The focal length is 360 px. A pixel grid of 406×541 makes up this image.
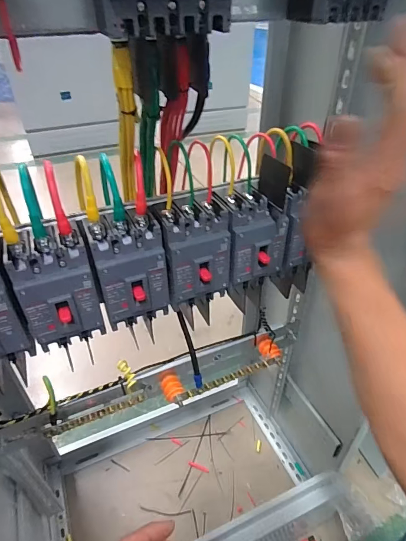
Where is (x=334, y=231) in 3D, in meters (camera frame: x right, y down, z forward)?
(0.111, -0.033, 0.305)

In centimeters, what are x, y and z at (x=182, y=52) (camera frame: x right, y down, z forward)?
(-1.8, -19.3, 32.4)

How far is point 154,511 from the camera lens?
822mm

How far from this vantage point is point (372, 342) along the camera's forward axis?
33.5cm

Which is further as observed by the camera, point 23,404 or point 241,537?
point 23,404

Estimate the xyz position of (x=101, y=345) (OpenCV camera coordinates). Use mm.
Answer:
(-320, 236, 1128)

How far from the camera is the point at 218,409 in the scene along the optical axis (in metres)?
1.02

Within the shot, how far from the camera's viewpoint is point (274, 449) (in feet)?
3.05

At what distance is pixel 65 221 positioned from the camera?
0.37 meters

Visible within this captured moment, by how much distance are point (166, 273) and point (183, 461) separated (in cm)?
69.5

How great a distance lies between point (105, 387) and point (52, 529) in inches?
17.51

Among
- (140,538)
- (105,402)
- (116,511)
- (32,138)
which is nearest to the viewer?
(140,538)

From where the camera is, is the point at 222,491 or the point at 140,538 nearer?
the point at 140,538

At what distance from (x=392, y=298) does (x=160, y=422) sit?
0.83m

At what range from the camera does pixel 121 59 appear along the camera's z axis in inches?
12.12

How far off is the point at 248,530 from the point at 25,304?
58.3 cm

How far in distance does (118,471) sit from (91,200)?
30.67 inches

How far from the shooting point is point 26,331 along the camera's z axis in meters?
0.38

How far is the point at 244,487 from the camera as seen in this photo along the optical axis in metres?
0.86

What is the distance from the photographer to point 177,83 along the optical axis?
0.34m

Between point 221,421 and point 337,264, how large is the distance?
2.610ft

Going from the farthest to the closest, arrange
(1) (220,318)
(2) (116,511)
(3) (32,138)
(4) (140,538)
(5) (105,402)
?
1. (3) (32,138)
2. (1) (220,318)
3. (2) (116,511)
4. (5) (105,402)
5. (4) (140,538)

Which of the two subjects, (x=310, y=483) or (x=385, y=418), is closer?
(x=385, y=418)
